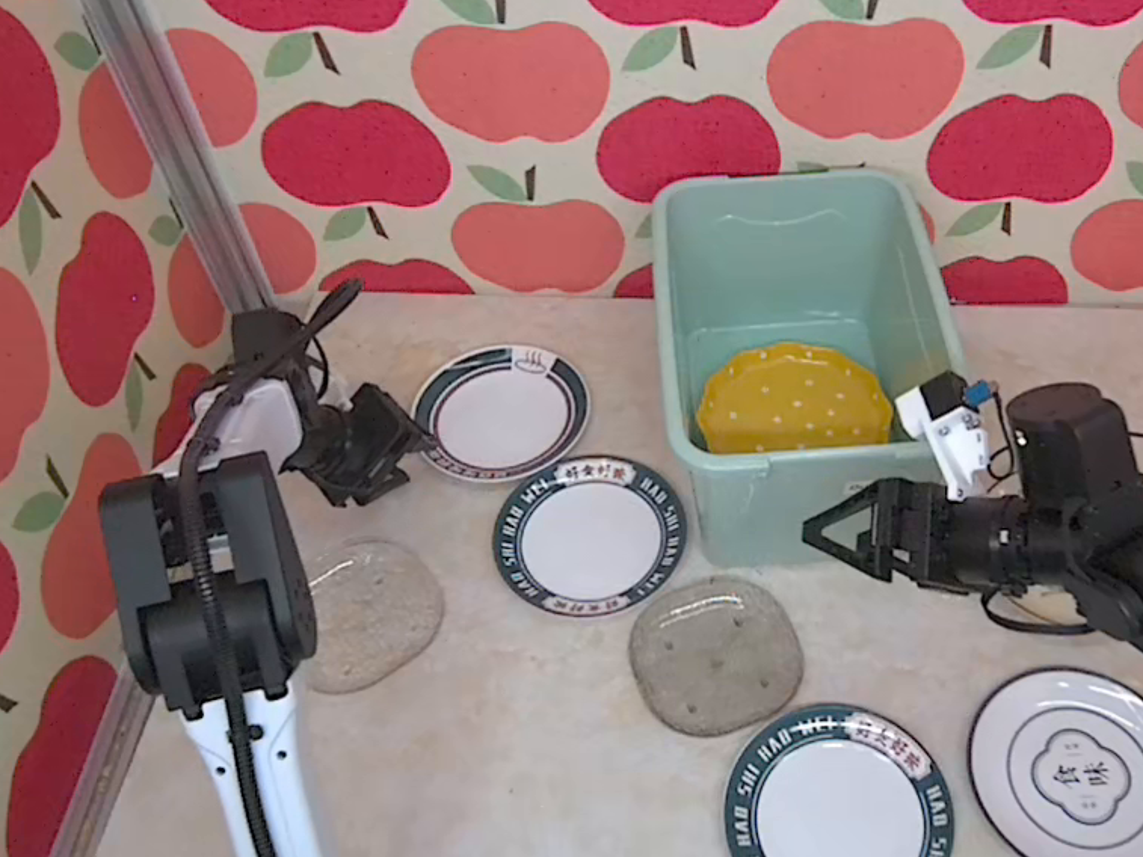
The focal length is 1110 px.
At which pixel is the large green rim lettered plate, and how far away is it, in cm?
(840, 818), 87.1 cm
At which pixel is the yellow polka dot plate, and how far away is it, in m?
(767, 400), 1.141 m
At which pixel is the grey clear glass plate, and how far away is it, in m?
(713, 654), 0.974 m
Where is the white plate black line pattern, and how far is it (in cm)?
(1080, 774), 89.5 cm
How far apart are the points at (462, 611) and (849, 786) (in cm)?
37.4
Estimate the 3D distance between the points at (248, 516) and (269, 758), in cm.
14.1
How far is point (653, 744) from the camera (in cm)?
92.0
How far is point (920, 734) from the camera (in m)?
0.918
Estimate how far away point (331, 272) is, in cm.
124.3
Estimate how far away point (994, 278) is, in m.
1.242
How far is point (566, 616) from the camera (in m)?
0.981
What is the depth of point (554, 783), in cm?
89.8
